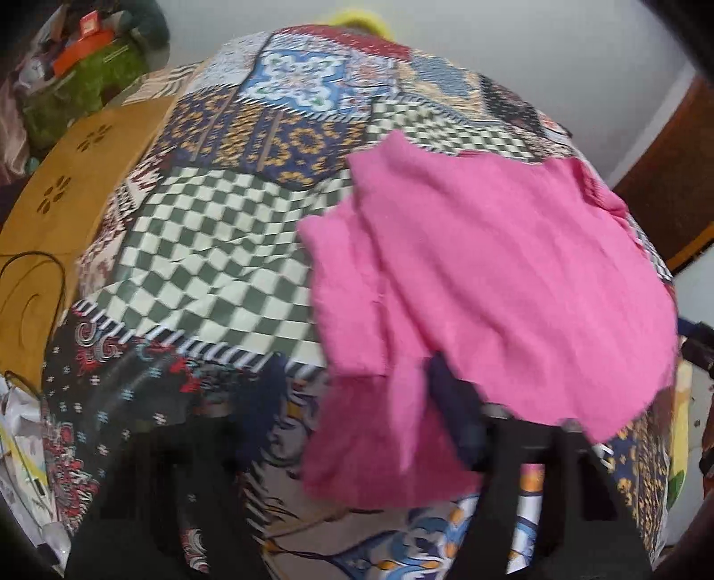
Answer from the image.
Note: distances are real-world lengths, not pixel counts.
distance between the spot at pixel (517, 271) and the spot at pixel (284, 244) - 6.7 in
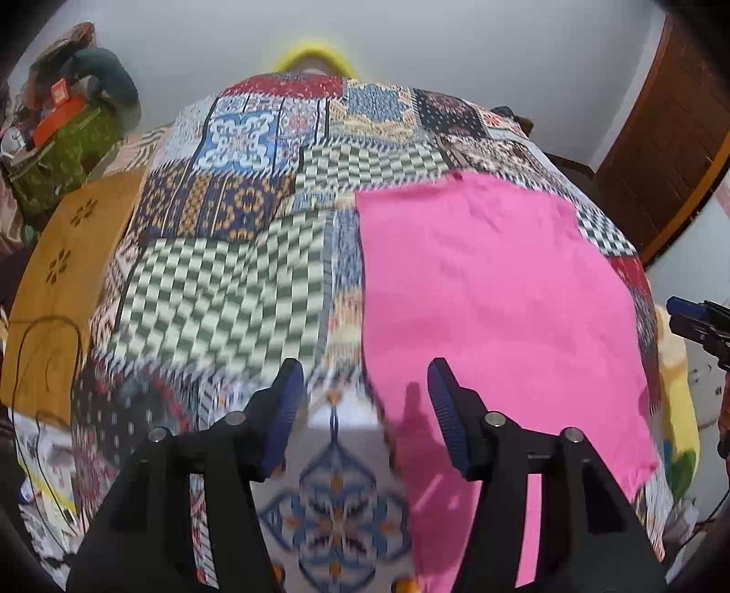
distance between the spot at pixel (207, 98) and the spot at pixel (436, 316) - 22.8 in
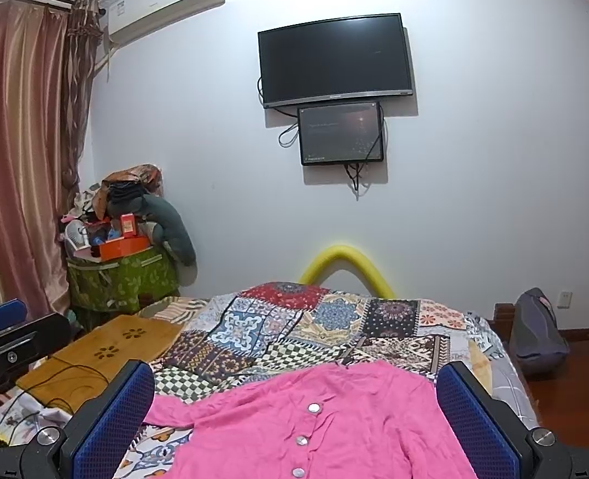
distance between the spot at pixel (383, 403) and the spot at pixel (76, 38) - 103.3 in
